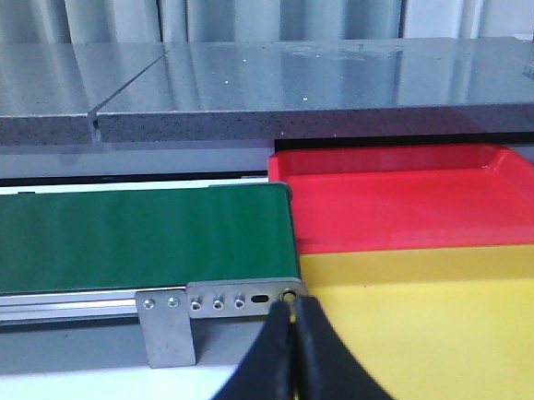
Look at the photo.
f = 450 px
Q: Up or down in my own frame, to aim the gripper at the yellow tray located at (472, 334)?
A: Down
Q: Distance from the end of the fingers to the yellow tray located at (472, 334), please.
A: About 11.0 inches
